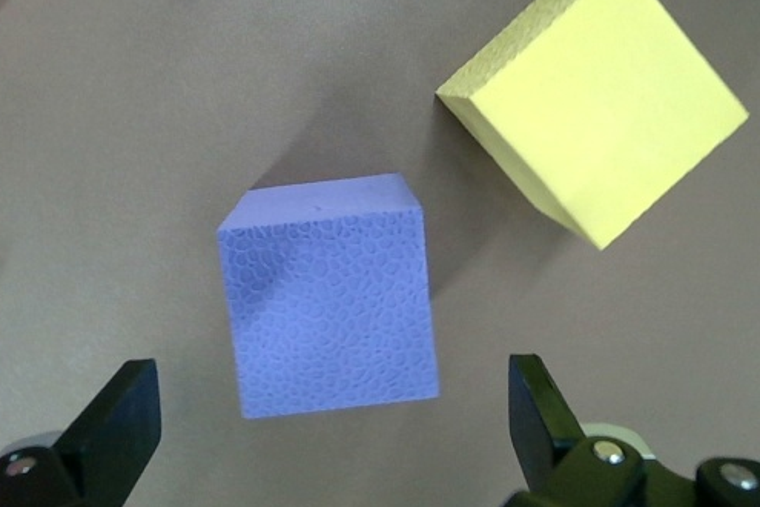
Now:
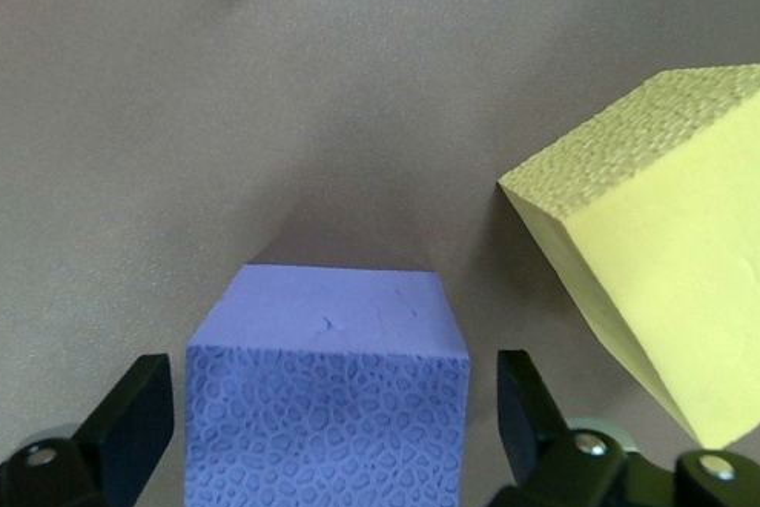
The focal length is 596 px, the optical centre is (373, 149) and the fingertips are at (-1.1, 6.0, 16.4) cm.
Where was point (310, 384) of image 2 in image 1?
[310, 244]
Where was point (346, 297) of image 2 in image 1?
[330, 194]
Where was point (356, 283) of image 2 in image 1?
[337, 186]
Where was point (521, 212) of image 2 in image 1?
[455, 112]
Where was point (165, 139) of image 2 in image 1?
[168, 101]
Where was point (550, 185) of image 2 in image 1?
[467, 81]
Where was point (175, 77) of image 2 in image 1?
[168, 50]
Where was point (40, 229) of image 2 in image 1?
[80, 189]
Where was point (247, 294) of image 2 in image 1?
[254, 203]
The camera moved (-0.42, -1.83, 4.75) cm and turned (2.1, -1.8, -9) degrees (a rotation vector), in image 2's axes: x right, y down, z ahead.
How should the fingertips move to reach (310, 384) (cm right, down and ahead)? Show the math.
Same point in image 1: (310, 244)
Lens distortion: small
Without the rotation = (310, 244) rotated by (-2.1, 1.8, 9) degrees = (313, 256)
Shift in y = 256 - 384 = -128 px
Pixels from centre = 256 - 149 = 107 px
Depth = (focal length × move down - pixels from centre × move ahead) / shift = (596 × (-1.83) - 107 × 4.75) / (-128) = (-1090.68 - 508.25) / (-128) = -1598.93 / (-128) = 12.5 cm
Right of the camera = (x - centre x) × depth / focal length = (310 - 373) × 12.5 / 596 = -1.3 cm
Down from the camera = (y - centre y) × depth / focal length = (384 - 149) × 12.5 / 596 = 4.9 cm
Offset = (right, down, depth) - fingertips = (-1.3, 4.9, 12.5) - (-1.1, 6.0, 16.4) = (-0.2, -1.1, -3.9) cm
Between the fingers? maybe
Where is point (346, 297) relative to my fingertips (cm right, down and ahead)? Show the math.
Same point in image 1: (330, 194)
Lens distortion: small
Without the rotation = (330, 194) rotated by (-2.1, 1.8, 9) degrees = (340, 210)
Shift in y = 210 - 297 = -87 px
Pixels from centre = 210 - 149 = 61 px
Depth = (focal length × move down - pixels from centre × move ahead) / shift = (596 × (-1.83) - 61 × 4.75) / (-87) = (-1090.68 - 289.75) / (-87) = -1380.43 / (-87) = 15.9 cm
Right of the camera = (x - centre x) × depth / focal length = (346 - 373) × 15.9 / 596 = -0.7 cm
Down from the camera = (y - centre y) × depth / focal length = (297 - 149) × 15.9 / 596 = 3.9 cm
Offset = (right, down, depth) - fingertips = (-0.7, 3.9, 15.9) - (-1.1, 6.0, 16.4) = (0.4, -2.1, -0.5) cm
Between the fingers? no
